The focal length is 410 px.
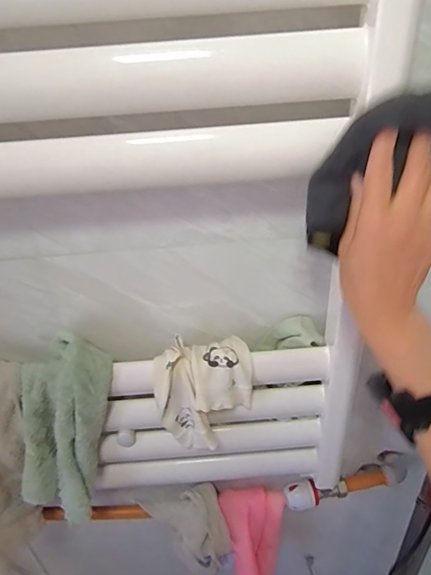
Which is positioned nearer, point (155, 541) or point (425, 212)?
point (425, 212)

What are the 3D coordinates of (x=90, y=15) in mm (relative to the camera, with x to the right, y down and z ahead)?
(-98, -211, 323)

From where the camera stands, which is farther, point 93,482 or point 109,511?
point 109,511

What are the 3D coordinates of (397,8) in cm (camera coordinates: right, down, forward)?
(13.3, -20.3, 30.2)

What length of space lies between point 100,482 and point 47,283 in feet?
1.013

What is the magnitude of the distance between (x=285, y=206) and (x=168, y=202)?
0.419 ft

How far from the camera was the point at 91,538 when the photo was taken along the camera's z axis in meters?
0.911

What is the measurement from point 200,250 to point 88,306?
0.153 meters

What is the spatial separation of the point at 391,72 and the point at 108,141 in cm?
23.5

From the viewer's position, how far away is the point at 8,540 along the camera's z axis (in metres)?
0.527

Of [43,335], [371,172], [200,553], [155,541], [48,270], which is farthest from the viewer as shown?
[155,541]

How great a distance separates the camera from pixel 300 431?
1.894 feet

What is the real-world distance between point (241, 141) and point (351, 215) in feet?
0.382

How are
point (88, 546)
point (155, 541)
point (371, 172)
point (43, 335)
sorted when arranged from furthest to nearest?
point (155, 541), point (88, 546), point (43, 335), point (371, 172)

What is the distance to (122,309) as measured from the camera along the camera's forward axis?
0.516m

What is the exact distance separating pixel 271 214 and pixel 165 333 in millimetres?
206

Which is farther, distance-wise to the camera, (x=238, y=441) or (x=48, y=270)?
(x=238, y=441)

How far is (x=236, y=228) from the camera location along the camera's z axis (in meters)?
0.466

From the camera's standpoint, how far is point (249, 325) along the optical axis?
0.543m

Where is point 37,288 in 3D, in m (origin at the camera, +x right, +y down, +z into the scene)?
(-0.212, 0.001, 0.493)

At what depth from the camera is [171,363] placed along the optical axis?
1.565ft

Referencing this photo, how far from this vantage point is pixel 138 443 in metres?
0.568

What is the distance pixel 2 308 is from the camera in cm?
52.1
